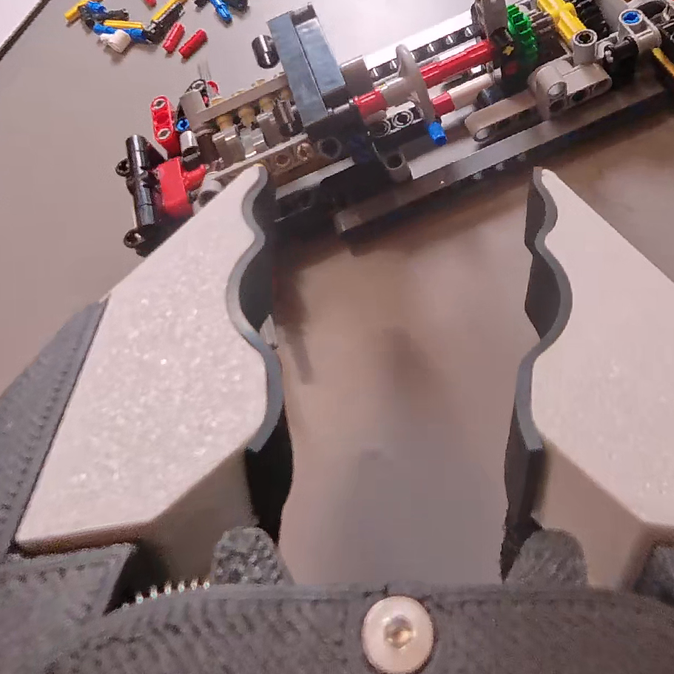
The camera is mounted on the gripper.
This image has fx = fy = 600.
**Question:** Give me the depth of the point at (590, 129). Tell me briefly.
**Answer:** Relative to the camera, the point at (590, 129) sits at a depth of 18.2 cm.

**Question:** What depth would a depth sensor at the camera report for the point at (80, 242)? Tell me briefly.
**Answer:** In camera coordinates, the point at (80, 242) has a depth of 24.8 cm.

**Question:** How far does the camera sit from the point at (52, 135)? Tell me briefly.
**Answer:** Relative to the camera, the point at (52, 135) sits at a depth of 27.7 cm.

